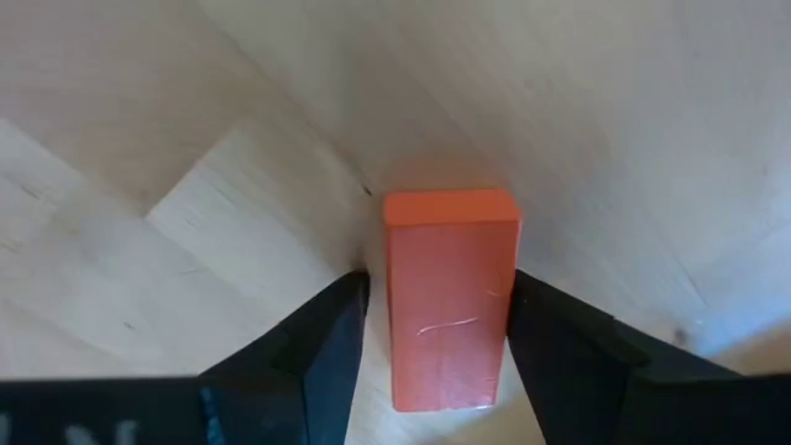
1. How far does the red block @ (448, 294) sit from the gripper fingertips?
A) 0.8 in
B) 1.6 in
A
